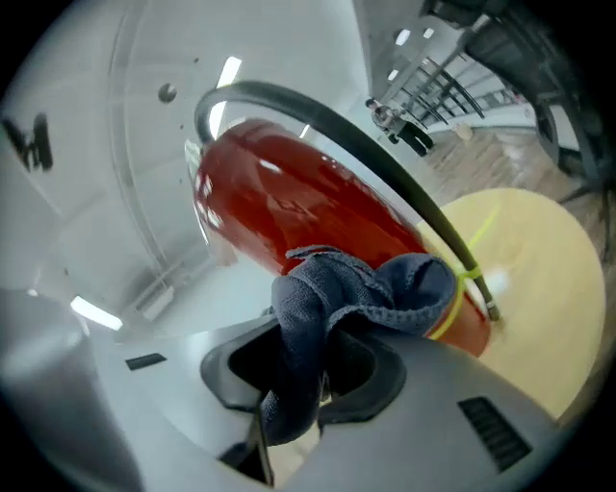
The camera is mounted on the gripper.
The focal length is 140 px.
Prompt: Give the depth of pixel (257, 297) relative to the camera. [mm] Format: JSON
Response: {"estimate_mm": 4100}

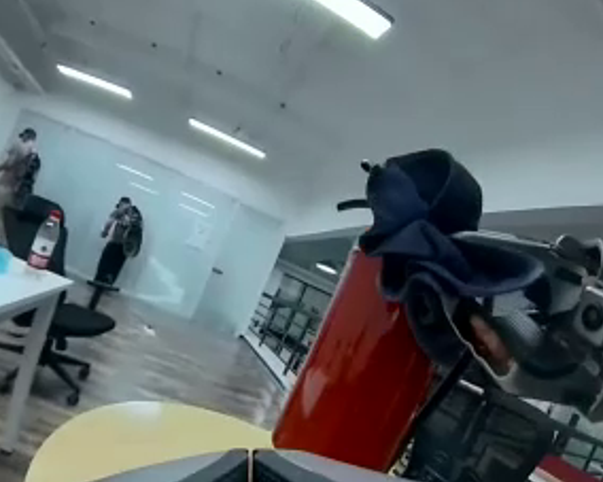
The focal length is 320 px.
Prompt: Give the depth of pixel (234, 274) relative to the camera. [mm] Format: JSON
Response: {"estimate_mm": 5292}

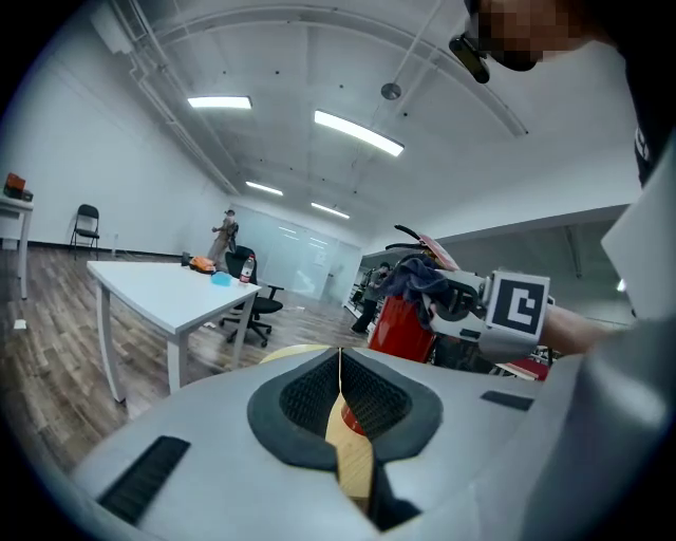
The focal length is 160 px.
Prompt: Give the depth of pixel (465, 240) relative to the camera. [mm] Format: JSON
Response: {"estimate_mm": 2127}

